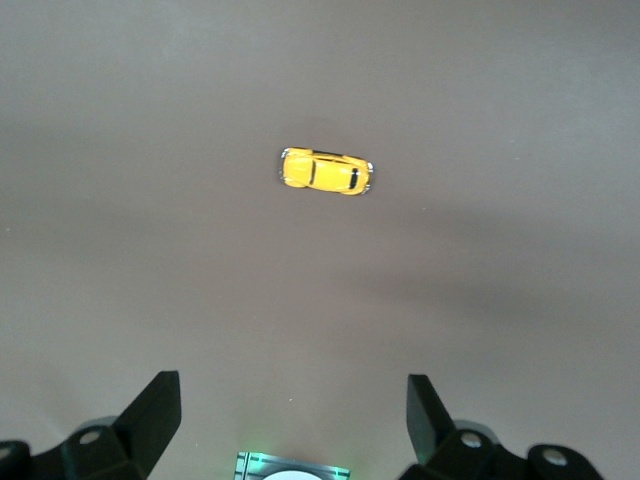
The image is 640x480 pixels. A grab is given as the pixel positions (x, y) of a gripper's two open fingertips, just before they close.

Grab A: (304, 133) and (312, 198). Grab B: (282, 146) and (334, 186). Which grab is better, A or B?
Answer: A

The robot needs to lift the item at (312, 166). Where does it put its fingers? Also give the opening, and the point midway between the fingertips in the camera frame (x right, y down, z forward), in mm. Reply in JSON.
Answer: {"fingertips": [[324, 195], [331, 145]], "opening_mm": 63, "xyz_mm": [6, -88, 483]}

